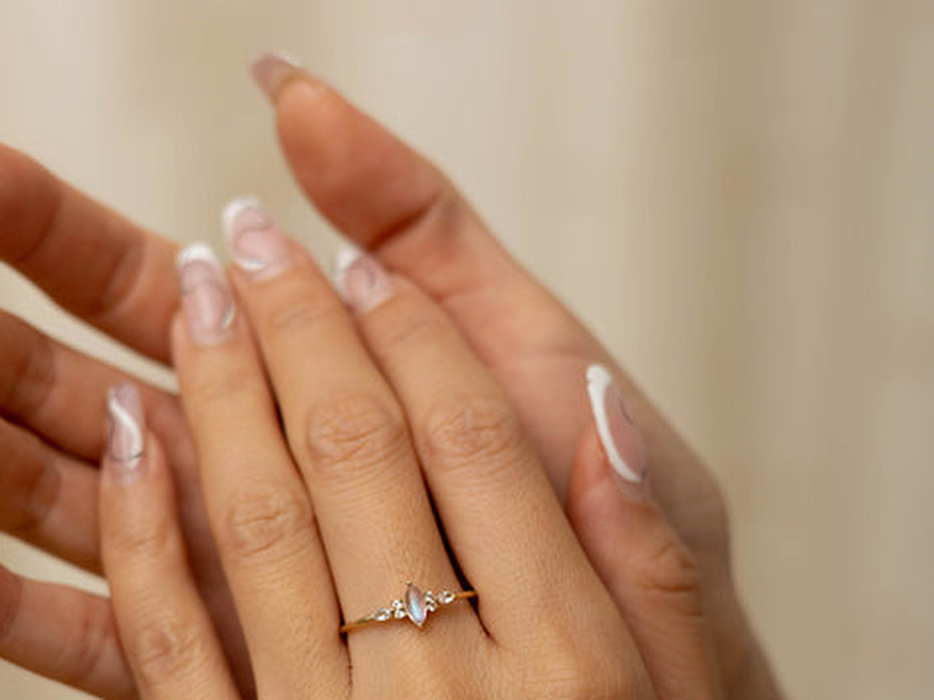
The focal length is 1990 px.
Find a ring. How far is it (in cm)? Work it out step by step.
Location: (411, 607)
Opposite edges: (340, 629), (474, 591)
Size in pixels = √((474 − 340)² + (629 − 591)²) = 139 px
Real size ≈ 1.9 cm
Distance from the camera = focal length × real size / size in pixels = 1990 × 1.9 / 139 = 27.2 cm
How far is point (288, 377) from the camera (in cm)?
29.1
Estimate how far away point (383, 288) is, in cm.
30.8
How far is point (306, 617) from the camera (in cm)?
26.9
